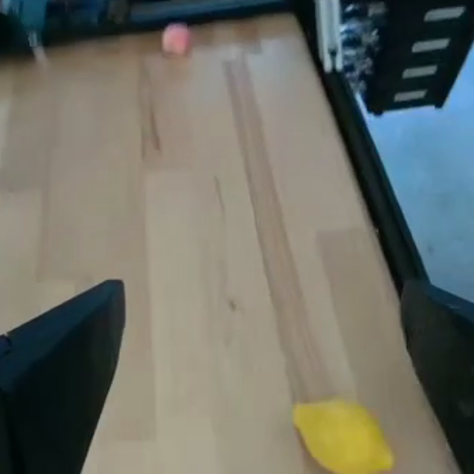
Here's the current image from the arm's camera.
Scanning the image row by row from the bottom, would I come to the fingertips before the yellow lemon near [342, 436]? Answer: no
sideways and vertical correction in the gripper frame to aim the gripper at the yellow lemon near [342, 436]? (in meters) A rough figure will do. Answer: right: 0.07 meters, down: 0.16 meters
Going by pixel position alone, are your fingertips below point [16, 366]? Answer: no
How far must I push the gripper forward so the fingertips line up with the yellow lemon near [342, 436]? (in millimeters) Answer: around 118 millimeters
